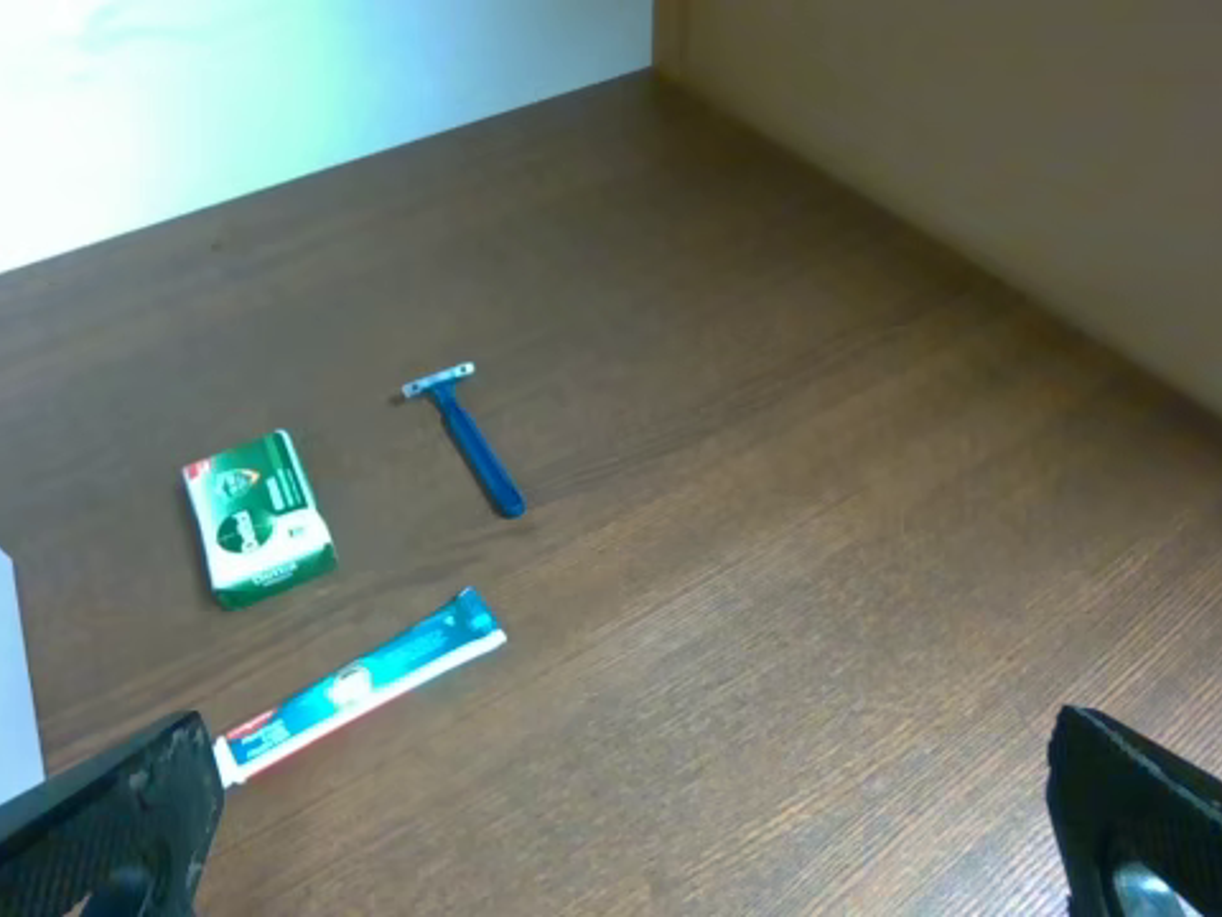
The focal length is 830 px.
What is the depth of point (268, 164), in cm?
66.1
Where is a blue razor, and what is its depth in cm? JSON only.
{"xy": [434, 383], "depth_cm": 49.9}
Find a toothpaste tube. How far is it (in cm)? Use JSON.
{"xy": [456, 635], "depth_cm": 38.4}
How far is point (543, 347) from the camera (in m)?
0.532
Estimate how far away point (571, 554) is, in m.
0.425
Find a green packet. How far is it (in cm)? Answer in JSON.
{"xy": [266, 536], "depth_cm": 40.2}
